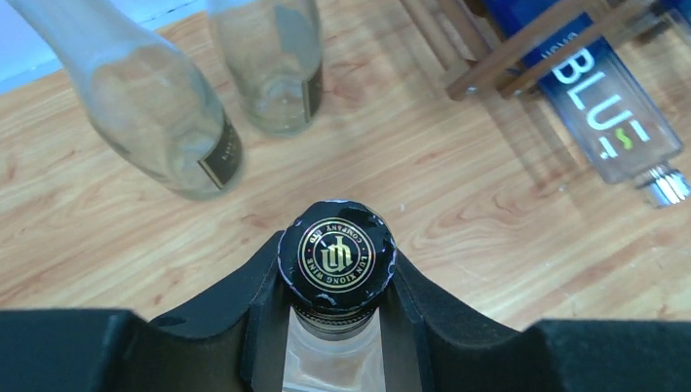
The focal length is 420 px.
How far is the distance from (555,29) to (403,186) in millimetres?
208

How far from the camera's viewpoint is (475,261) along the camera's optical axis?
1.334 feet

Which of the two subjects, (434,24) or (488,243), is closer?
(434,24)

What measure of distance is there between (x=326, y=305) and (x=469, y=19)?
0.248 meters

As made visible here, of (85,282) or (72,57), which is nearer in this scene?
(72,57)

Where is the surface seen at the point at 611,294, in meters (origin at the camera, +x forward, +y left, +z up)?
(0.405, -0.255, -0.094)

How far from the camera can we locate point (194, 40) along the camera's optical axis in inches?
17.60

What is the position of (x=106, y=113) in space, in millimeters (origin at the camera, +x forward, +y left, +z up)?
(231, 134, 46)

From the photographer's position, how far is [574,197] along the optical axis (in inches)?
16.77

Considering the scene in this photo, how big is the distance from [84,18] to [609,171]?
385mm

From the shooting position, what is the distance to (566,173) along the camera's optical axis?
43.2cm

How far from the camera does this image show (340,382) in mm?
365

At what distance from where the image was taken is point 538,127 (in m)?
0.442

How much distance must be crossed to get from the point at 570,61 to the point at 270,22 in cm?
25.6

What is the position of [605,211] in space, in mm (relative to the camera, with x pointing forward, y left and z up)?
(424, -261, -15)

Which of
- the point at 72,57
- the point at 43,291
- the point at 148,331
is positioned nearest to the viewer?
the point at 148,331

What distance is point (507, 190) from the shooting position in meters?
0.424

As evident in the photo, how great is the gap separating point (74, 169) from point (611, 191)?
540 mm

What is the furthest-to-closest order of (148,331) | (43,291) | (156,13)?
(156,13) → (43,291) → (148,331)

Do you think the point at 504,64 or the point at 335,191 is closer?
the point at 504,64

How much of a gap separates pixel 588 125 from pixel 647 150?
48 millimetres

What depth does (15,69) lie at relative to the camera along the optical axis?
0.430 meters

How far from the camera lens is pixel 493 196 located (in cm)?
42.2
